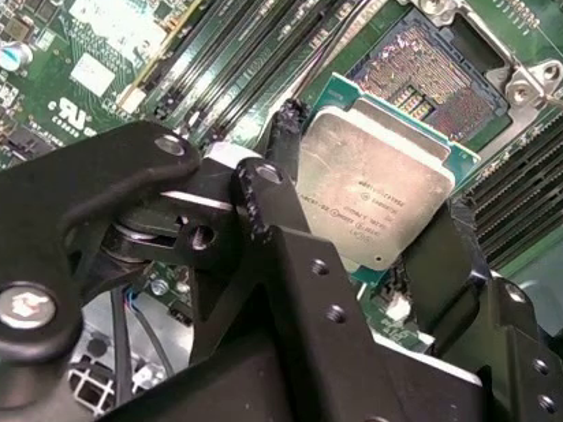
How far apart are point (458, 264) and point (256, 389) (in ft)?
0.244

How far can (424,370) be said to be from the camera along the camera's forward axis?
0.089 meters

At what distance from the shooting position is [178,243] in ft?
0.365

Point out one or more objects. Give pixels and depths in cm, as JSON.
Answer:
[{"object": "cpu", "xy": [380, 190], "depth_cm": 14.2}]

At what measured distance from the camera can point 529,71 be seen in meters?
0.185

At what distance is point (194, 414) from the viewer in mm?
64

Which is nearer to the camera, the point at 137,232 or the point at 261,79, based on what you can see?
the point at 137,232

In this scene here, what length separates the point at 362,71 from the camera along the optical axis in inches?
7.55

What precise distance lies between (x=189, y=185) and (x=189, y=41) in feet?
0.326

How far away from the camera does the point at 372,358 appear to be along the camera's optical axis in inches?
2.95

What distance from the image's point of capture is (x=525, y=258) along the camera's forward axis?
22.5cm

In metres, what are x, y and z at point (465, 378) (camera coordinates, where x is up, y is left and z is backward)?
(-0.029, -0.032, -0.092)

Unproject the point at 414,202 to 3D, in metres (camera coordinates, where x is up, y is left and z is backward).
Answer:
(0.002, -0.036, -0.142)

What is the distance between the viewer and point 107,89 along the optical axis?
0.208 metres

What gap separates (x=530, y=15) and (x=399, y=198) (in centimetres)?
9.0

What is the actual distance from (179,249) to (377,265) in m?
0.065

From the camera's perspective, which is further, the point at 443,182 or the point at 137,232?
the point at 443,182

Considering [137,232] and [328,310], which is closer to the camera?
[328,310]
